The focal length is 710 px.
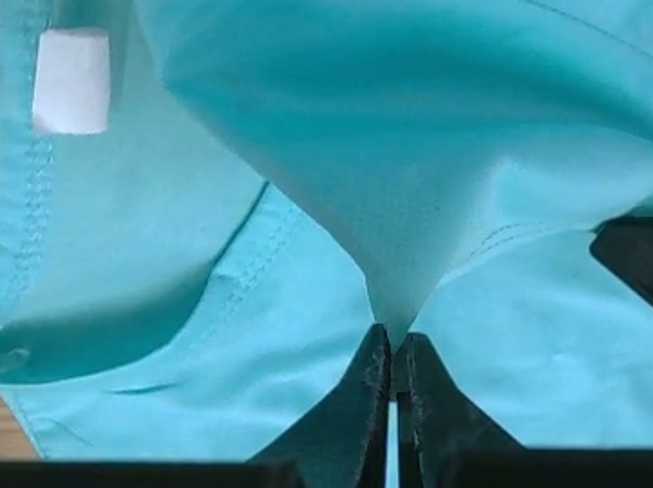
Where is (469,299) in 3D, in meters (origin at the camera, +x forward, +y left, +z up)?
(0.241, -0.049, -0.019)

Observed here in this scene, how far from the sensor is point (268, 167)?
167 millimetres

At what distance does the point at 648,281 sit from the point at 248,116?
0.13 metres

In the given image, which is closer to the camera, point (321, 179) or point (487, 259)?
point (321, 179)

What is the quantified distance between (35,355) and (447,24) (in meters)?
0.14

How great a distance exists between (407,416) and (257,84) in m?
0.10

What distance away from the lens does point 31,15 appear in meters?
0.15

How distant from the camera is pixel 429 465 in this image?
7.4cm

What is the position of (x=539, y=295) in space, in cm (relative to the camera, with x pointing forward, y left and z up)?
(24.8, -7.7, -1.8)

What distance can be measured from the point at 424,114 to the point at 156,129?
65 millimetres

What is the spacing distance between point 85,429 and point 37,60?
0.13 meters

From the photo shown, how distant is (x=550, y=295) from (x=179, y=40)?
15.6 centimetres

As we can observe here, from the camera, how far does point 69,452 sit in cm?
24.1

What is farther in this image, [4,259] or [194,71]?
[4,259]

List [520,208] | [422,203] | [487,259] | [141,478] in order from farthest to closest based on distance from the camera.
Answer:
1. [487,259]
2. [520,208]
3. [422,203]
4. [141,478]

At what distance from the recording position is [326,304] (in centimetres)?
22.6

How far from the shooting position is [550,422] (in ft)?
1.00

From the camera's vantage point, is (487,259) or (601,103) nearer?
(601,103)

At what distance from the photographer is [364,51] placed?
0.17m

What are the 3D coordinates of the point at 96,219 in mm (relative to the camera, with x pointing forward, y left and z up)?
(189, 58, 6)

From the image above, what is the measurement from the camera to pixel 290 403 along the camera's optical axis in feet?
0.82

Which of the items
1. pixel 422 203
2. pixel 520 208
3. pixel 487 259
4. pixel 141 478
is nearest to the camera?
pixel 141 478

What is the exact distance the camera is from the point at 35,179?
0.584 ft
